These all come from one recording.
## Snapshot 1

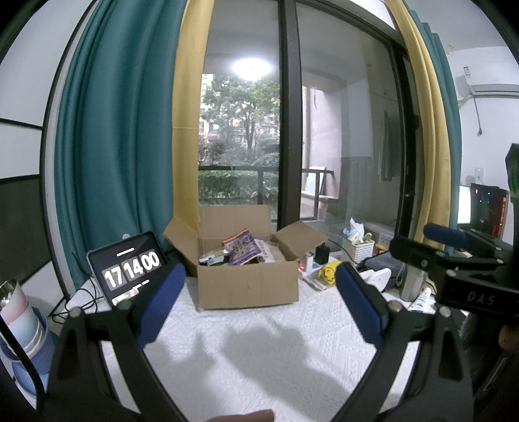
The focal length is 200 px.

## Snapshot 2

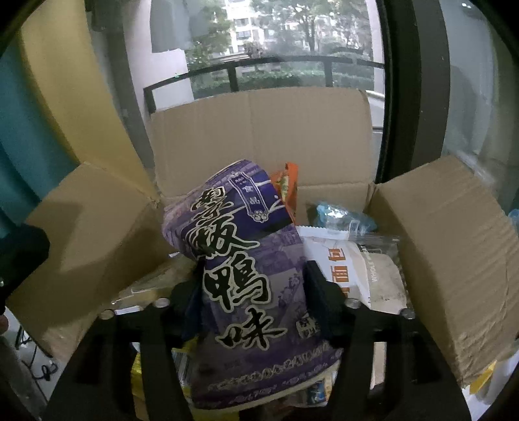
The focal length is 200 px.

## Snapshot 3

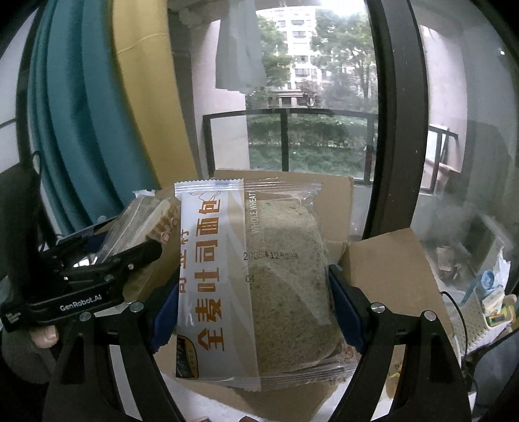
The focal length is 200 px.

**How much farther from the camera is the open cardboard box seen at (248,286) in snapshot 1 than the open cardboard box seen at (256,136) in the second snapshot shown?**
10.6 inches

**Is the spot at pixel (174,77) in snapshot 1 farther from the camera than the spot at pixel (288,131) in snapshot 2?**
yes

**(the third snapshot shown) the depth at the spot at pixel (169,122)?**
11.5 inches

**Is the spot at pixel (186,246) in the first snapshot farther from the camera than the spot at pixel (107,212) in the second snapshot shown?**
yes

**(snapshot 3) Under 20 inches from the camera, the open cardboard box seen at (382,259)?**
yes

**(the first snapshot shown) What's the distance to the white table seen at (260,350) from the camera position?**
13.8 inches

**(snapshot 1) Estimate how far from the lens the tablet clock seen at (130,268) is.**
18.5 inches

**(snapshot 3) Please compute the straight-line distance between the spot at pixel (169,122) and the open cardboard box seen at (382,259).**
15.6 inches

